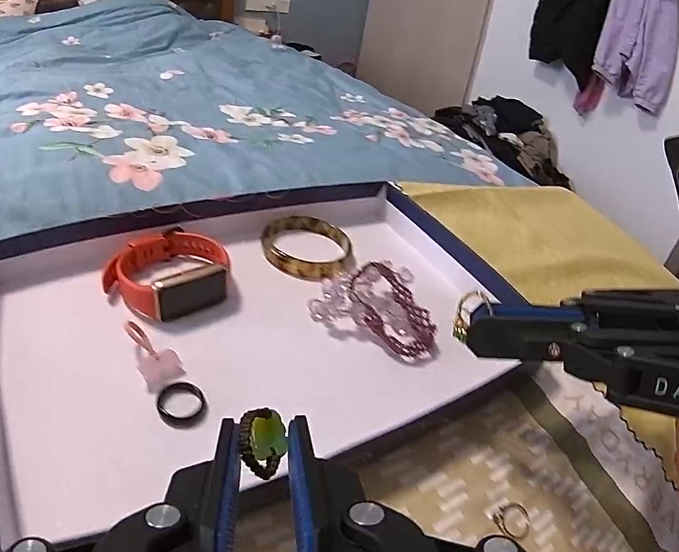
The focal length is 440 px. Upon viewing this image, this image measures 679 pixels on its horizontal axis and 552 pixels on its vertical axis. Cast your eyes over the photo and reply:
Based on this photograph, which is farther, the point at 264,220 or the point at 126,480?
the point at 264,220

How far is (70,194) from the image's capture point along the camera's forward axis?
1.307 ft

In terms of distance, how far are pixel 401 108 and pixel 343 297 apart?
910mm

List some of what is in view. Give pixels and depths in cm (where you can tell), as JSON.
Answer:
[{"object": "patterned cloth", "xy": [435, 488], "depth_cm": 18.0}, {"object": "amber bangle", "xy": [307, 249]}, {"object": "gold ring", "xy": [511, 516]}, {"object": "blue floral quilt", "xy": [86, 103], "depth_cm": 63.1}, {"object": "dark braided cord", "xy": [262, 441]}, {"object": "black ring", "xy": [180, 404]}]

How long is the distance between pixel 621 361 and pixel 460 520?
99 mm

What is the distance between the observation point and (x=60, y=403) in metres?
0.16

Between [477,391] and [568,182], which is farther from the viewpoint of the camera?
[568,182]

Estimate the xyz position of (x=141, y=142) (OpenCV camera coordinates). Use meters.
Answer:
(-0.257, -0.186, 0.528)

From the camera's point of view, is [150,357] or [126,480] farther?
[150,357]

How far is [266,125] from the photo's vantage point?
2.552 ft

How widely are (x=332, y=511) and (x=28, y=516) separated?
0.13m

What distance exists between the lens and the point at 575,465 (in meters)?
0.21

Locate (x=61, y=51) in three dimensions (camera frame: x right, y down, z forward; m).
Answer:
(-0.797, -0.719, 1.012)

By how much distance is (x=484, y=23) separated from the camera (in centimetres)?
173.8

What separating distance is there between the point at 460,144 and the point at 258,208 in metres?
0.74

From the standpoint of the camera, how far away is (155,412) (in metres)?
0.17

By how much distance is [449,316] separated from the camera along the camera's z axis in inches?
11.00

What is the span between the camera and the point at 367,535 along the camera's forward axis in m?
0.07
